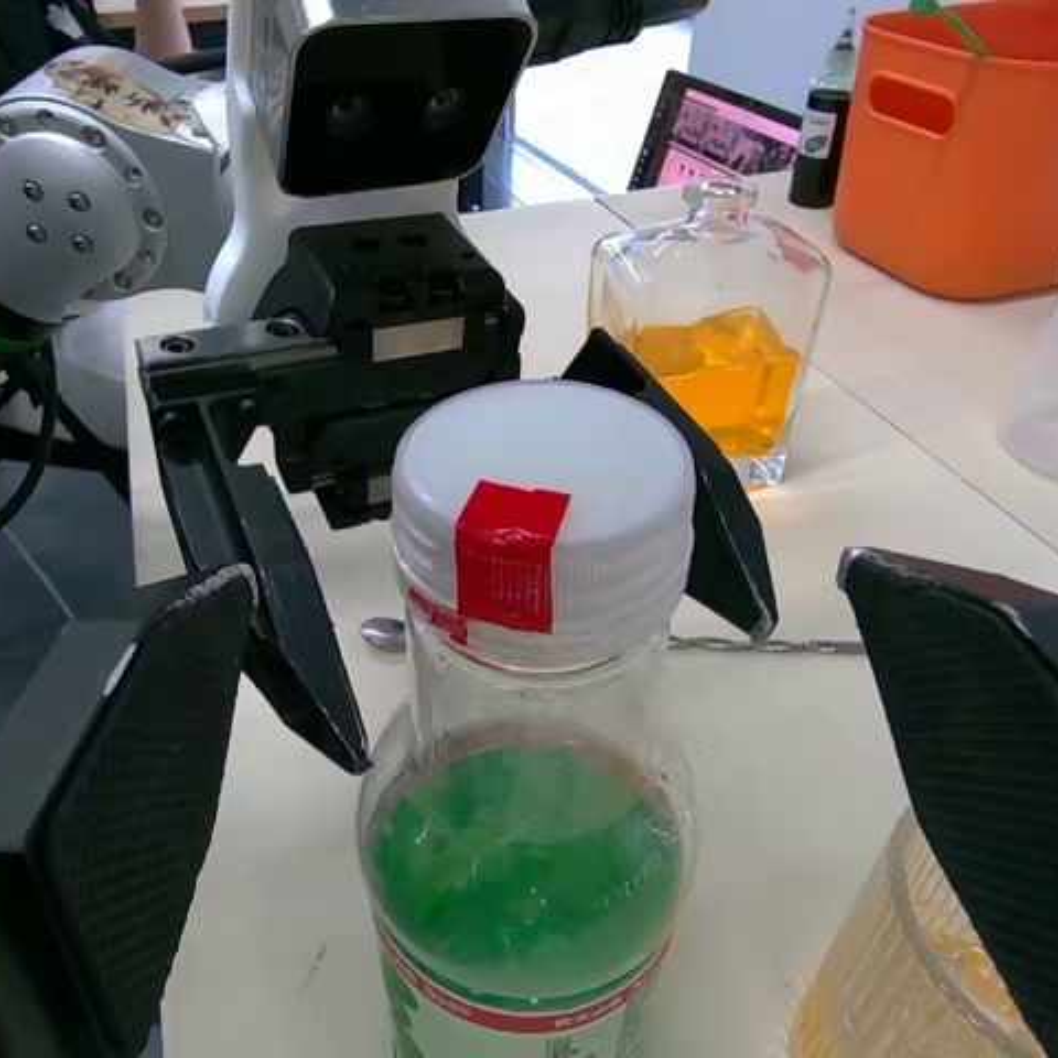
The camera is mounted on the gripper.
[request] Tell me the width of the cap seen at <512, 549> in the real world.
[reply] 3 cm
